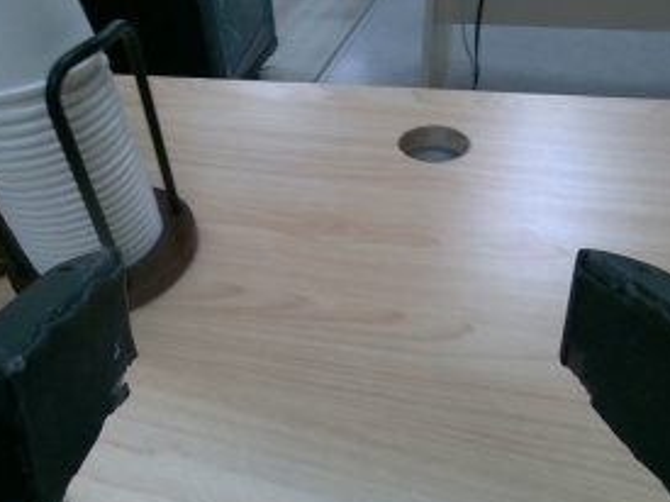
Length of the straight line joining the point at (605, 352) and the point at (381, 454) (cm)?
14 cm

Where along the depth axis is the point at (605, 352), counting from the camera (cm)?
8 cm

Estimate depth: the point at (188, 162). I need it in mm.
381 mm

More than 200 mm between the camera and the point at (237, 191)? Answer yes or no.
yes

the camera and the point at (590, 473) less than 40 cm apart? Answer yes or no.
yes

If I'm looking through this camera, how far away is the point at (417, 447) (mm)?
212 mm

